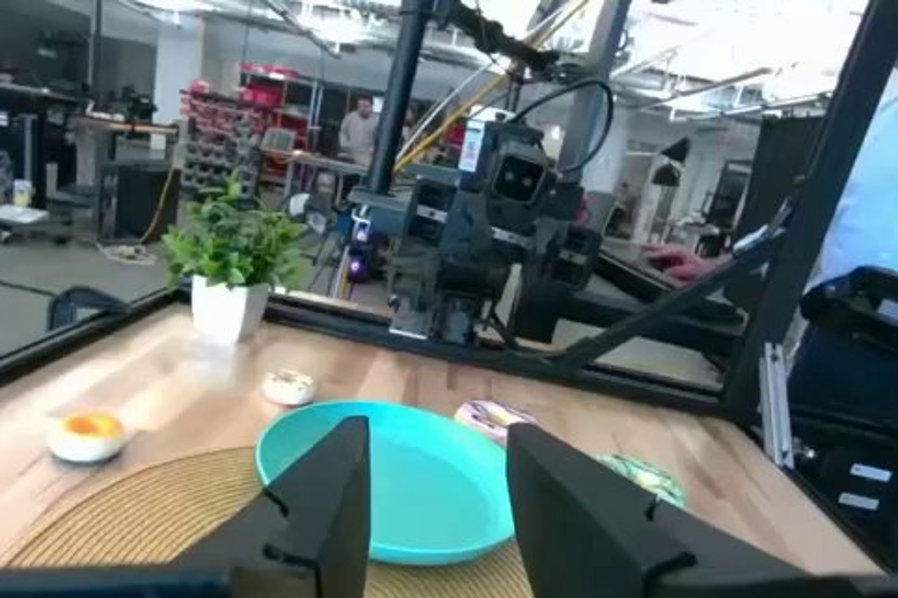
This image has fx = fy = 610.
Q1. As seen by the hand camera, should the hand move up or down to line up on the teal plate at (438, 474)?
(A) up (B) down
A1. B

Q2. From the fingertips, how far forward (along the gripper axis) is the teal plate at (438, 474)?
(A) 345 mm (B) 166 mm
A2. A

